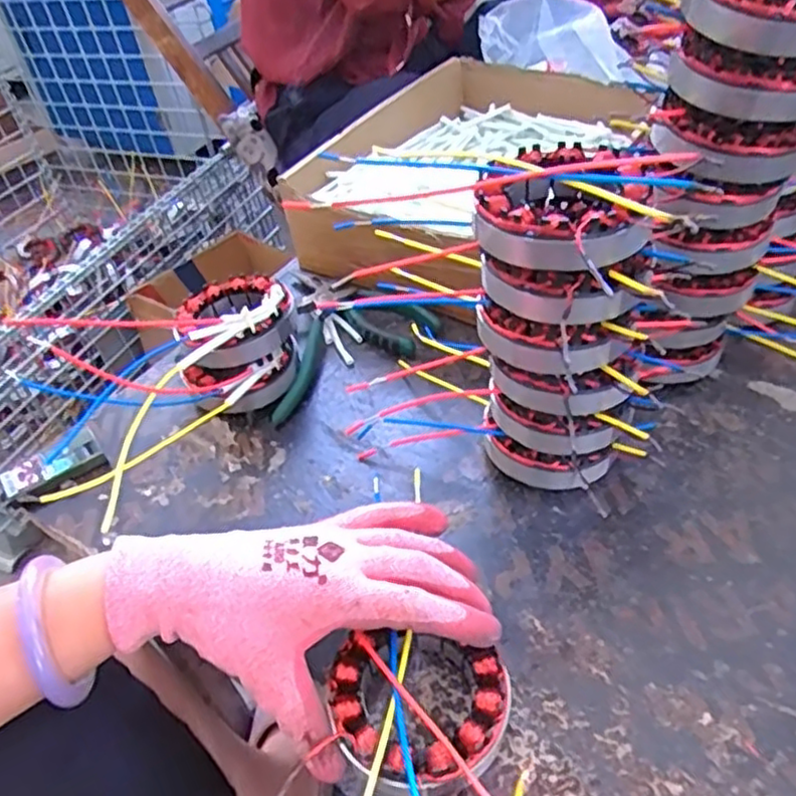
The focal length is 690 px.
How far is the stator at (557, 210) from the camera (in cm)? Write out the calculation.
Edge pixels: (474, 223), (649, 223)
Actual size ≈ 8.3 cm
Size in pixels = 649 − 474 = 175 px
Depth = focal length × actual size / size in pixels = 690 × 8.3 / 175 = 32.7 cm
